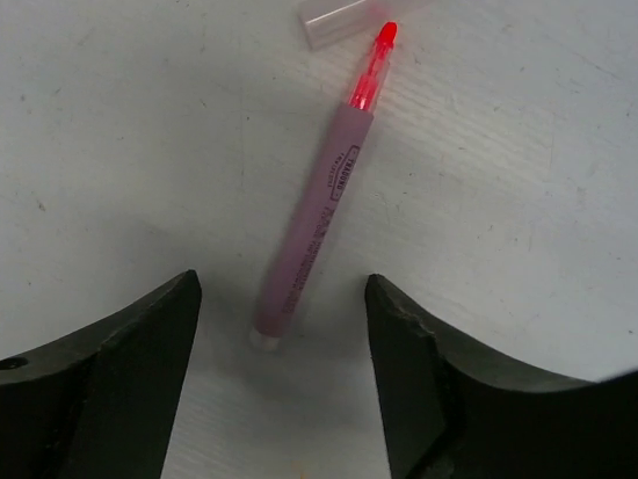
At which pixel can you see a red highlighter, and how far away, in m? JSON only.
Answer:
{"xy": [318, 211], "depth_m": 0.140}

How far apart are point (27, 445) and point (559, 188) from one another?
14.9cm

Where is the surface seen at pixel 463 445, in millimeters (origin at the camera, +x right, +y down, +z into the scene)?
(21, 30, 66)

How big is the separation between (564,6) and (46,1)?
0.151m

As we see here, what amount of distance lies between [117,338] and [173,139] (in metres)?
0.072

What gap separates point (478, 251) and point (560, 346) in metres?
0.046

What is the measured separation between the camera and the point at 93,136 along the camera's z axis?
0.456 feet

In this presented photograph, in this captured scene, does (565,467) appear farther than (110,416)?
No

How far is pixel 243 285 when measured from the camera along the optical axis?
151 mm

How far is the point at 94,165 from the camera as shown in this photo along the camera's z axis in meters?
0.141

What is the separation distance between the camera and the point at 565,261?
15.0cm

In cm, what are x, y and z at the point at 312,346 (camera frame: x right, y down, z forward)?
(-0.2, 3.7, 15.6)

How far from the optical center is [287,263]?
146 mm

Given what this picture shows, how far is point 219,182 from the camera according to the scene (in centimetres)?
14.3

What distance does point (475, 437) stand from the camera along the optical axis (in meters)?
0.062

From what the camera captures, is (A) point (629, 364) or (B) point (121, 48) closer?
(B) point (121, 48)

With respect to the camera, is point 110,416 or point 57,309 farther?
point 57,309

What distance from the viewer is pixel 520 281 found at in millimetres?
151
